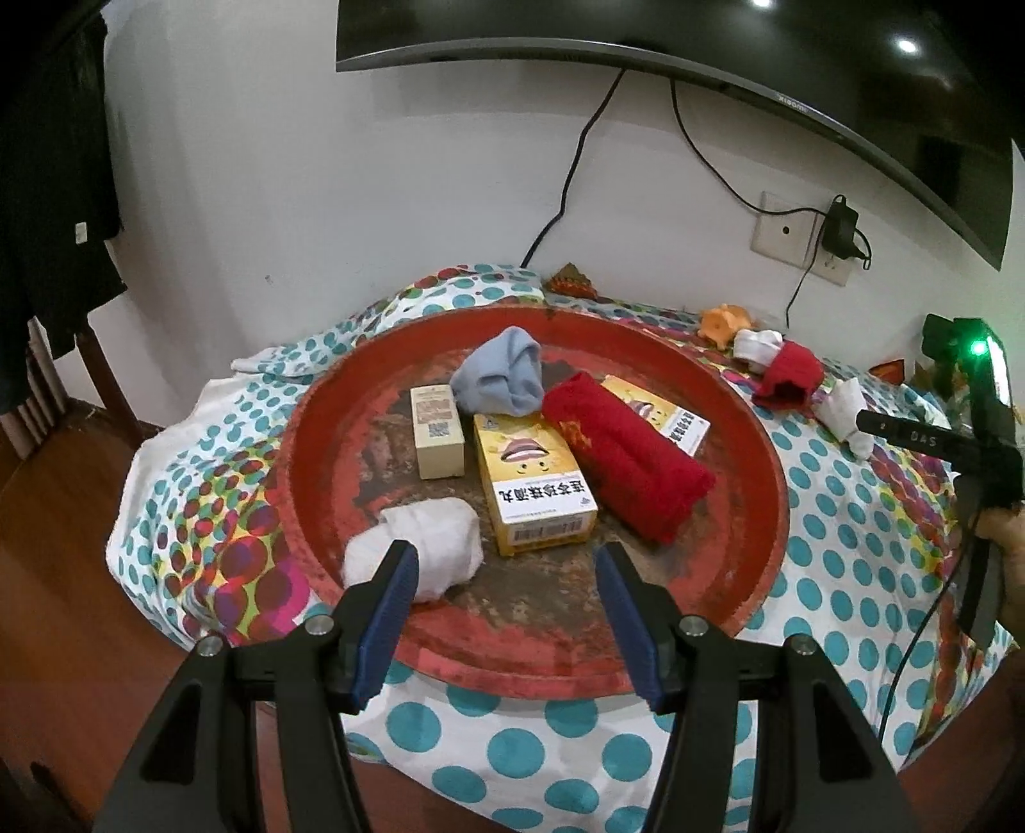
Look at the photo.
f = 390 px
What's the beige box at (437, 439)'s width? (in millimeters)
About 30 millimeters.
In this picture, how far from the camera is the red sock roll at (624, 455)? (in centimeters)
About 21.4 centimeters.
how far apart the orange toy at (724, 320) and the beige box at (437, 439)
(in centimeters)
About 35.6 centimeters.
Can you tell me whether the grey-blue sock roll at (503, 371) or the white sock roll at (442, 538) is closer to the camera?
The white sock roll.
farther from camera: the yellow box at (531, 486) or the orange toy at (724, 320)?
The orange toy.
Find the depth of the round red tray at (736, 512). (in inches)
About 9.2 inches.
